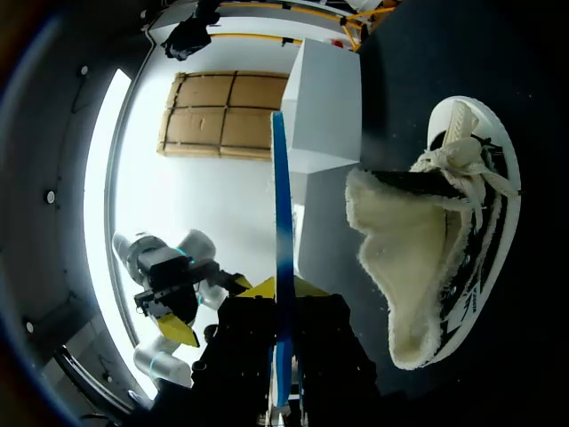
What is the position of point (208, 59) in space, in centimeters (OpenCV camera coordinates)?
(-76.0, -150.0, 129.6)

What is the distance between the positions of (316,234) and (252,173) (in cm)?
104.9

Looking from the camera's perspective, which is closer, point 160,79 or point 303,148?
point 303,148

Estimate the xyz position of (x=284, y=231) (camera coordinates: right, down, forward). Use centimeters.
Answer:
(-0.1, 1.0, 8.8)

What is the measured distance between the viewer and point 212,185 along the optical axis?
4.761ft

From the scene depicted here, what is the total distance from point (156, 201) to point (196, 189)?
16.78 inches

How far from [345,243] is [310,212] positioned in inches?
11.26

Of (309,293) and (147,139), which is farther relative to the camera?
(147,139)

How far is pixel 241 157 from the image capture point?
1427 mm

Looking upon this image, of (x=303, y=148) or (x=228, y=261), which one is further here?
(x=228, y=261)

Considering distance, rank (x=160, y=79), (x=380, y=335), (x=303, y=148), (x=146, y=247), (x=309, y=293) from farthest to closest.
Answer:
(x=160, y=79) > (x=303, y=148) > (x=146, y=247) > (x=380, y=335) > (x=309, y=293)

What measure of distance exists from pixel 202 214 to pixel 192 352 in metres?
1.458

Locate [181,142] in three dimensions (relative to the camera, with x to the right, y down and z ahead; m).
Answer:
(-0.844, -0.555, 1.302)

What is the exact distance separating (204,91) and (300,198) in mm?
1274

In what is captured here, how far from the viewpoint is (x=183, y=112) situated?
1.272 meters

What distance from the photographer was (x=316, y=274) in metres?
0.526

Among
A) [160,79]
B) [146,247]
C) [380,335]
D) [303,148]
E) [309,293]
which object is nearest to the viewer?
[309,293]

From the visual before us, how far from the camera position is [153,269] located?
184 millimetres

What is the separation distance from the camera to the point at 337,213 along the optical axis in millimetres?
436

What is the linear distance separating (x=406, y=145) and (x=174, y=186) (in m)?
1.634

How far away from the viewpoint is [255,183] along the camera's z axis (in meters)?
1.497

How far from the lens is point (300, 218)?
130.6cm

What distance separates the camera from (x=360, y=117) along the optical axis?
1.099 ft
